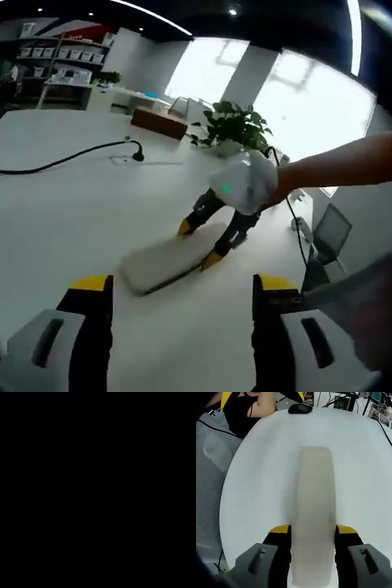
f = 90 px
How far is the white table at 257,482 from where the picture was taken? Use cm. Just the number.
=> 16.5
Looking at this photo, what's the depth of the spot at pixel 380,502? Use cm. Just the number.
=> 10.2
depth of the spot at pixel 278,457
Use cm. Just the number.
=> 17.4
Estimate depth: the spot at pixel 238,509. Use cm. Just the number.
=> 15.8
How far away does the spot at pixel 262,461 sit from the point where this was shot? Use cm. Just the number.
=> 18.0
Next: the spot at pixel 266,465 or the spot at pixel 335,507, which is closer to the camera?
=> spot at pixel 335,507
Measure how far the white table at 257,482 and the spot at pixel 262,461 are from each other. Use cm. Just the number.
=> 5.0
So how far is the spot at pixel 238,509 from the spot at pixel 335,507? Use cm. Just the number.
=> 19.3
